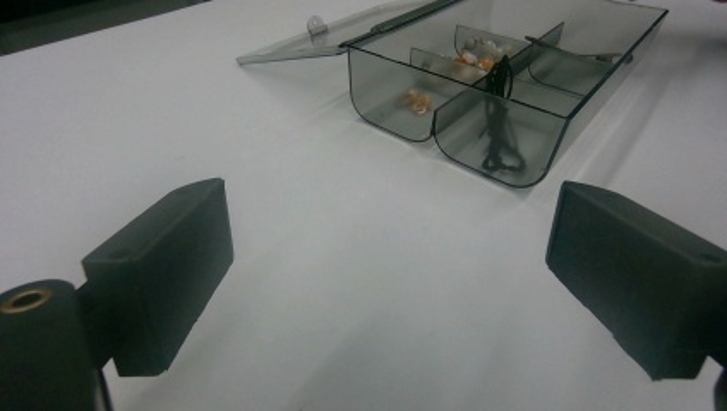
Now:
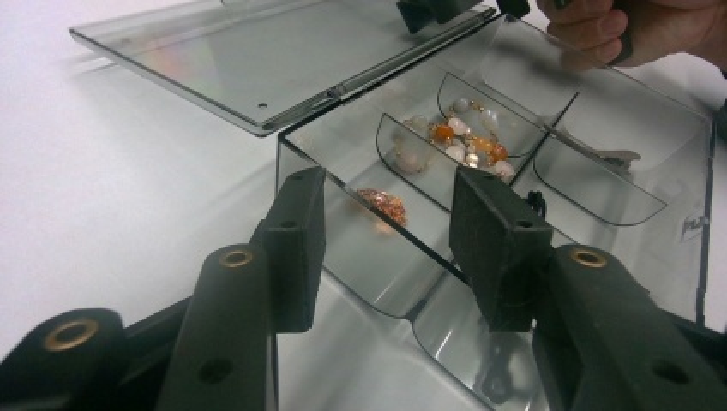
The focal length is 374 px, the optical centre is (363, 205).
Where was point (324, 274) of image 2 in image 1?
[384, 131]
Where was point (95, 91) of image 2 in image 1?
[246, 73]
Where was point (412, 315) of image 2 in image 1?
[434, 133]
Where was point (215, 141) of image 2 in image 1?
[314, 86]
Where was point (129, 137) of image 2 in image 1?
[267, 89]
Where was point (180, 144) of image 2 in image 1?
[295, 89]
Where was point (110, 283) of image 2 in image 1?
[270, 140]
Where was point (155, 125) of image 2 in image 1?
[280, 83]
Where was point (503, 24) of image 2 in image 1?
out of view
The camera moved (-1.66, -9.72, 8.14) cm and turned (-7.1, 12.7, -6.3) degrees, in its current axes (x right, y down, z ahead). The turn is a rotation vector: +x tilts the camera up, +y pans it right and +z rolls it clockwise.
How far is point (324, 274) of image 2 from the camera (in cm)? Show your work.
Match in image 1: (384, 131)
Lens distortion: small
Without the rotation = (384, 131) rotated by (7.1, -12.7, 6.3) degrees = (311, 79)
Shift in y = 79 - 274 = -195 px
Pixels from centre = 79 - 205 = -126 px
Depth = (focal length · move down - pixels from centre · move ahead) / shift = (374 · (-9.72) - (-126) · 8.14) / (-195) = (-3635.28 - (-1025.64)) / (-195) = -2609.64 / (-195) = 13.4 cm
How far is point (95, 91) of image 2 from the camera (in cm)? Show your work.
Match in image 1: (246, 73)
Lens distortion: small
Without the rotation = (246, 73) rotated by (7.1, -12.7, 6.3) degrees = (157, -18)
Shift in y = -18 - 91 = -109 px
Pixels from centre = -18 - 205 = -223 px
Depth = (focal length · move down - pixels from centre · move ahead) / shift = (374 · (-9.72) - (-223) · 8.14) / (-109) = (-3635.28 - (-1815.22)) / (-109) = -1820.06 / (-109) = 16.7 cm
